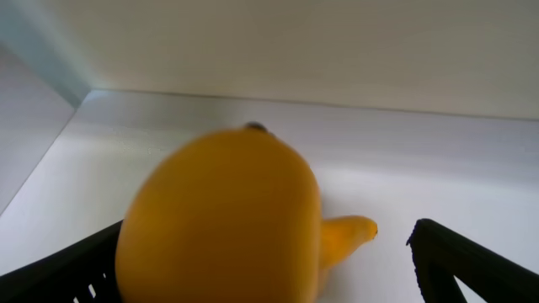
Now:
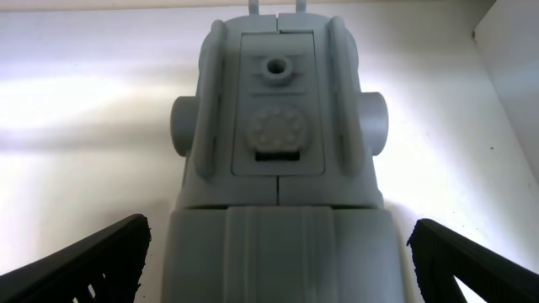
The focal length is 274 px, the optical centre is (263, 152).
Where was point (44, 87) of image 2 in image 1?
[376, 179]
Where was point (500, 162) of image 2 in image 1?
out of view
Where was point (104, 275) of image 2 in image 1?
on the gripper
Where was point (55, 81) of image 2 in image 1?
[382, 175]
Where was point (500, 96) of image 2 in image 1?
out of view
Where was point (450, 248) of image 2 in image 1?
on the gripper
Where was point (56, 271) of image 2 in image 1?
on the gripper
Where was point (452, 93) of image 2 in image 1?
out of view
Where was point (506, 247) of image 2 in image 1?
out of view
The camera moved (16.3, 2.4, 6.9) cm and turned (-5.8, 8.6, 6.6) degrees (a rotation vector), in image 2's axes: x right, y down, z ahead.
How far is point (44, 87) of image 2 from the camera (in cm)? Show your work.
In image 1: (376, 179)
Lens distortion: small
Without the rotation = (376, 179) rotated by (5.8, -8.6, -6.6) degrees = (331, 140)
Parallax in x = 331 - 44 = 287 px
Pixels from centre = 331 - 263 = 68 px
Depth = (focal length · move right - pixels from centre · move ahead) / parallax = (274 · 16.3 - 68 · 6.9) / 287 = (4466.2 - 469.2) / 287 = 3997 / 287 = 13.9 cm
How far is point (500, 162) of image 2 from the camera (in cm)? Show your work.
In image 1: out of view, so can't triangulate
Depth by eye ≈ 11.0 cm
